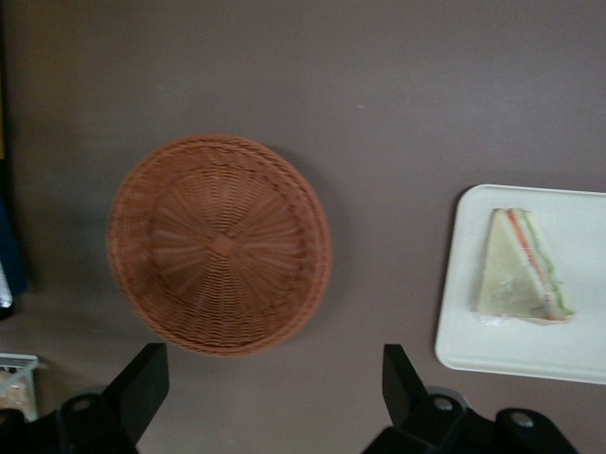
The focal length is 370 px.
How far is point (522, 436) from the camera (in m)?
0.089
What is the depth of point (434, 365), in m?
0.535
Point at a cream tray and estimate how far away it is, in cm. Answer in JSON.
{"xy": [531, 336], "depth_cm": 51.1}
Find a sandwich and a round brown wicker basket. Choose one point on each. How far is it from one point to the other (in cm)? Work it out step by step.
Sandwich: at (521, 270), depth ~ 49.2 cm
Round brown wicker basket: at (220, 256), depth ~ 51.2 cm
Difference in the image plane ~ 41.0 cm
Depth difference = 51.2 - 49.2 = 2.0 cm
Straight-line distance = sqrt(difference in the image plane**2 + depth difference**2) = sqrt(41.0**2 + 2.0**2) = 41.0 cm
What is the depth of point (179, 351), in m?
0.562
